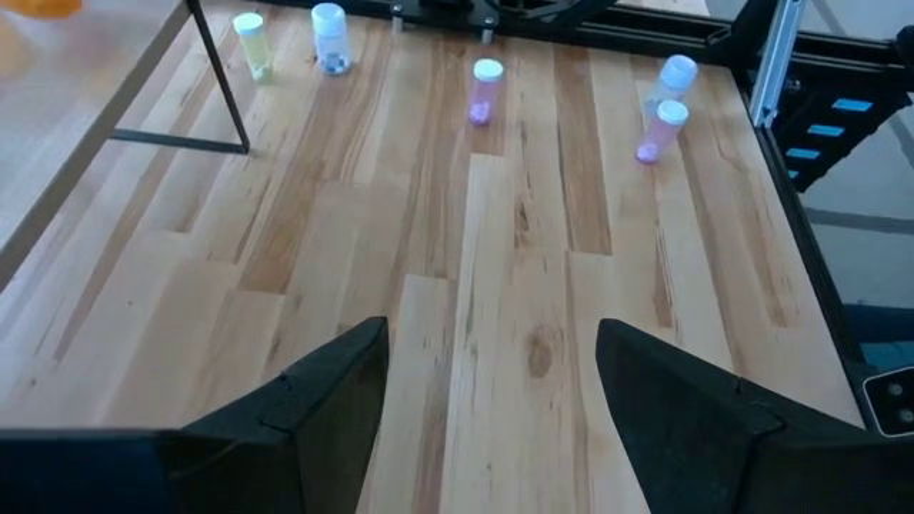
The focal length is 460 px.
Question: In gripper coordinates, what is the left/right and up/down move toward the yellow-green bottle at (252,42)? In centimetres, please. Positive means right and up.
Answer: (-21.0, 10.2)

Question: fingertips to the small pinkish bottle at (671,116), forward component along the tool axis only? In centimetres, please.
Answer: 34.3

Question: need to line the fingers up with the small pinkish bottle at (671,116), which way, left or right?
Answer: right

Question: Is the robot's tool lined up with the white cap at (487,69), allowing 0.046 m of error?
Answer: Nope

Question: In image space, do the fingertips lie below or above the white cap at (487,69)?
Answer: Below

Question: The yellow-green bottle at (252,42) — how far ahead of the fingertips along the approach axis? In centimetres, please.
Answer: 38.5

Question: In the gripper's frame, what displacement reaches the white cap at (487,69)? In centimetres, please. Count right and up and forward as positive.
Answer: (1.4, 7.6, 36.5)

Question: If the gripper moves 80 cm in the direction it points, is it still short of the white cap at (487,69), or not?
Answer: Nope

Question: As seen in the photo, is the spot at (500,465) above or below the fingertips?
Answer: Below

